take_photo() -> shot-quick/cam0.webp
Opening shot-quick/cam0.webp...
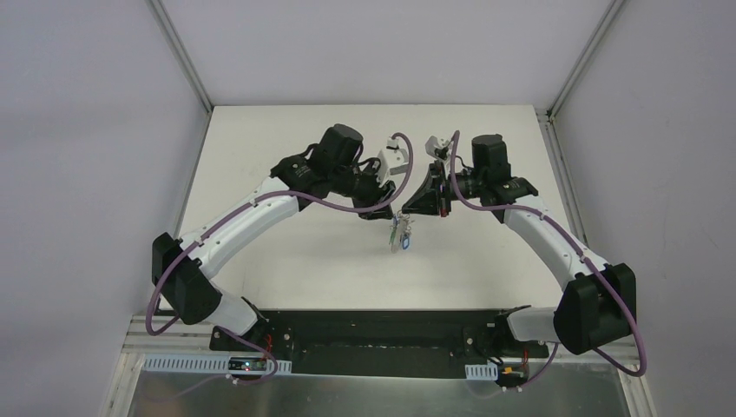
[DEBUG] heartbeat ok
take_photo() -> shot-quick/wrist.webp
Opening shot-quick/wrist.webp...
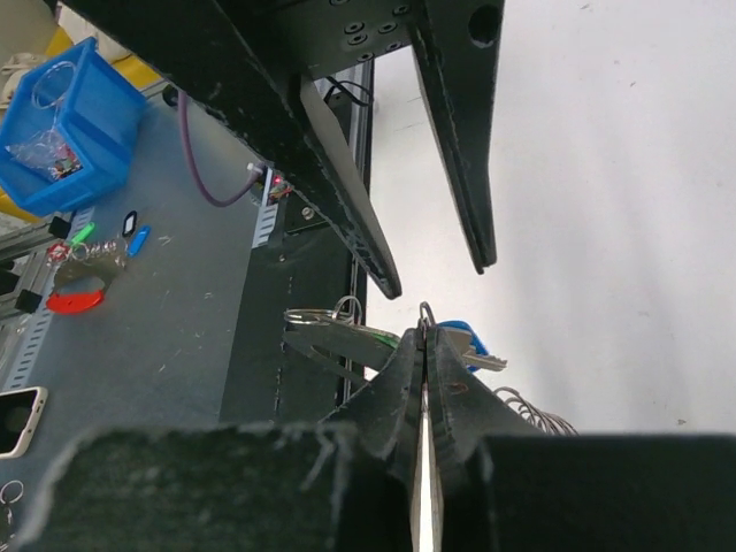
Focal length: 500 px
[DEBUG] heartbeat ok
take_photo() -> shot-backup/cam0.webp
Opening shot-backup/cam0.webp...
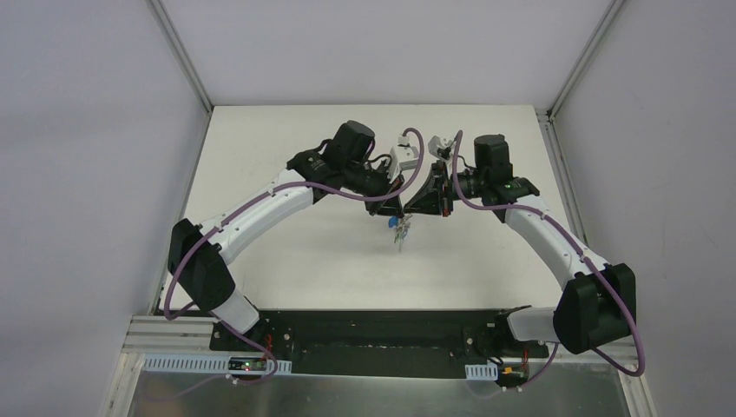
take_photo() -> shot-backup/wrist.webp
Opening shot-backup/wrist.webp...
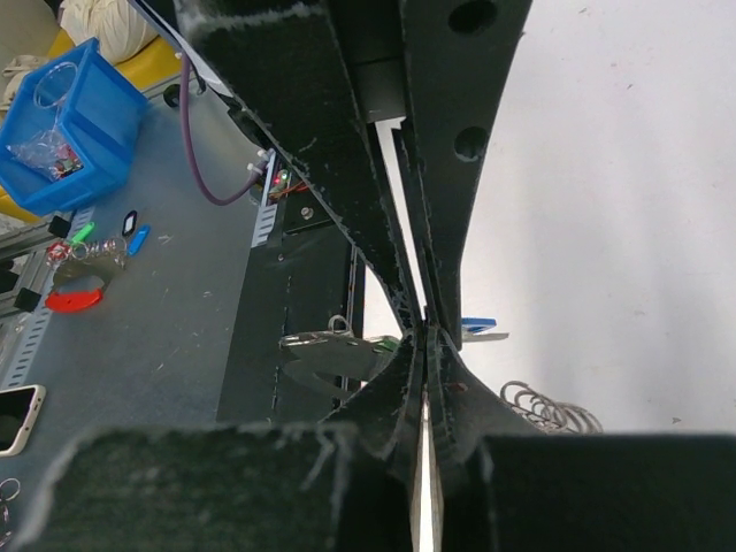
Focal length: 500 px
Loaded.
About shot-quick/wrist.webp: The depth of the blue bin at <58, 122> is twenty-six inches.
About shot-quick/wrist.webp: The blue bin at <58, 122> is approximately ten inches in width.
